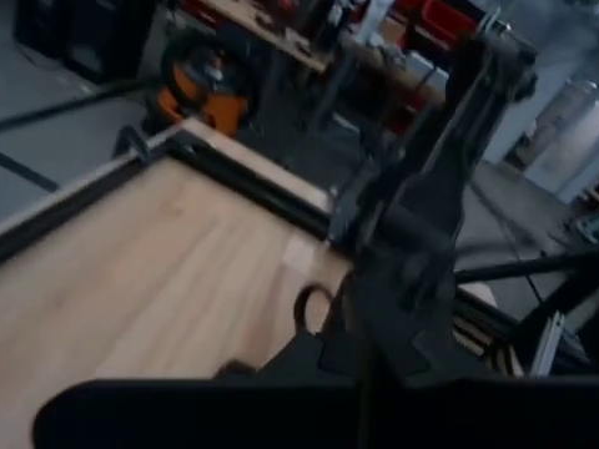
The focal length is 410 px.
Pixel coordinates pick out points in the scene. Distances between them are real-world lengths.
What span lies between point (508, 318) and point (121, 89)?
9.524 feet

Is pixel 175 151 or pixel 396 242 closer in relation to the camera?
pixel 396 242

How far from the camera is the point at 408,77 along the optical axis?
8.098ft

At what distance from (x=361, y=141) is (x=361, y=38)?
0.90 meters

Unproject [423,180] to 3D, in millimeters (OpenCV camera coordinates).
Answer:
(109, -39, 349)

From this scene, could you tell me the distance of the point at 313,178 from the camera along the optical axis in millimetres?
3090

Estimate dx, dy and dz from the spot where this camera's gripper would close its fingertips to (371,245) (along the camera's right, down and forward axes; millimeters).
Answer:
(42, -4, 209)

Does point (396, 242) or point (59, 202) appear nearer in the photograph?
point (396, 242)

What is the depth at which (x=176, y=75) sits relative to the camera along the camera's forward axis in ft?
7.60

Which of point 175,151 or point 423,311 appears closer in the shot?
point 423,311

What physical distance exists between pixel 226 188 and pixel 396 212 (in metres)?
0.43

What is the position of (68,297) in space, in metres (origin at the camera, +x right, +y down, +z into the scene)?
(-0.227, 0.072, 0.405)

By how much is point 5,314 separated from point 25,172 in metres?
1.72

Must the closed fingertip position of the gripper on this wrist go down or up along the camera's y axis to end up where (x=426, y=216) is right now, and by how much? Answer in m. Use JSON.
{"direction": "up", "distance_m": 0.027}

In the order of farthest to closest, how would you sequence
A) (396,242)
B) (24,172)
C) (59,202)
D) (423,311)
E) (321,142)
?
1. (321,142)
2. (24,172)
3. (59,202)
4. (396,242)
5. (423,311)

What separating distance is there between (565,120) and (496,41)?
5.76 meters

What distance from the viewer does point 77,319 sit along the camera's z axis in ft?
1.29

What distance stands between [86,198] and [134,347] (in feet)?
0.74

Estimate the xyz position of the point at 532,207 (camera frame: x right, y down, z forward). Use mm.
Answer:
(3085, -223, 5185)

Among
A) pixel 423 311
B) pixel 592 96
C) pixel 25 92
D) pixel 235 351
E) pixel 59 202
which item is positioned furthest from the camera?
pixel 592 96

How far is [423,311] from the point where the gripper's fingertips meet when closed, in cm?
17.3

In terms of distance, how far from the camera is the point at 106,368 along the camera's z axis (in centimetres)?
36.7

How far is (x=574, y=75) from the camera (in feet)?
15.90

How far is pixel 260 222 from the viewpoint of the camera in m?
0.67

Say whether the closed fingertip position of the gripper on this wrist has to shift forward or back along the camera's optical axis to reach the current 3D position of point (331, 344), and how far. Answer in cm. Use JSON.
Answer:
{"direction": "back", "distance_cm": 4.1}

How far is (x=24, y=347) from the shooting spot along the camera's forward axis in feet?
1.15

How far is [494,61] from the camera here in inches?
15.48
